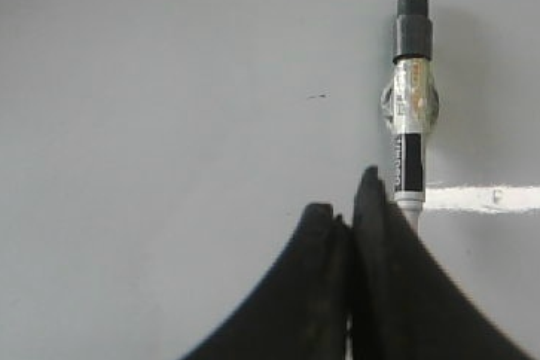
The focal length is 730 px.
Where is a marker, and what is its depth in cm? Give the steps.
Pixel: (412, 100)
Edges: (381, 105), (439, 105)
Size in pixels = 439 - 381 = 58 px
Actual size: about 3.1 cm
Distance = focal length * actual size / size in pixels = 730 * 3.1 / 58 = 39.0 cm
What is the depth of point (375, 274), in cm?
9.9
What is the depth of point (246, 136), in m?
0.38
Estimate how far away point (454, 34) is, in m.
0.39
